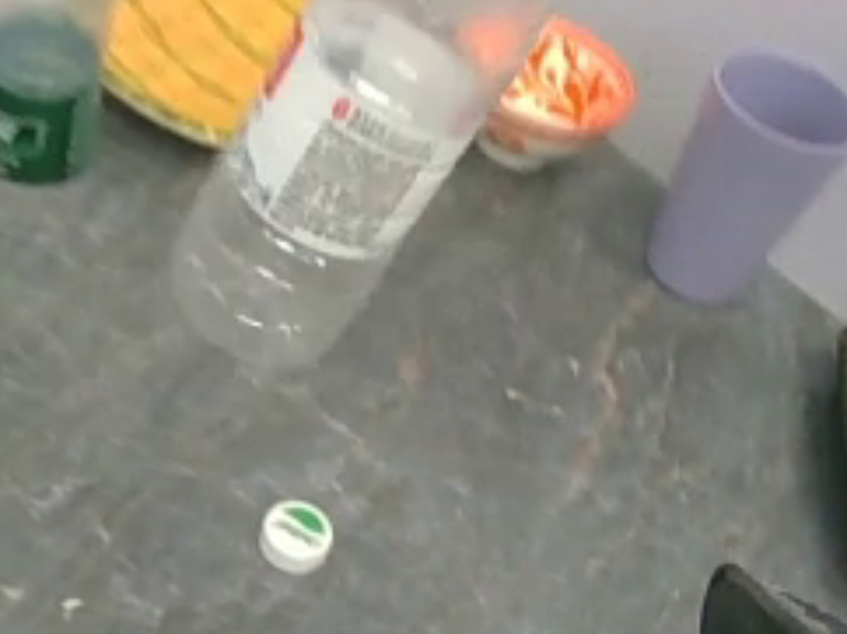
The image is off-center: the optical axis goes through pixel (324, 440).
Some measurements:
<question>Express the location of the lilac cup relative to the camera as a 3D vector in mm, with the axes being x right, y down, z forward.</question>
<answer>(253, -175, 771)</answer>
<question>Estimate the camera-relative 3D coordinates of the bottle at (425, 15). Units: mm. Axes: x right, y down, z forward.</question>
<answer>(27, -116, 375)</answer>
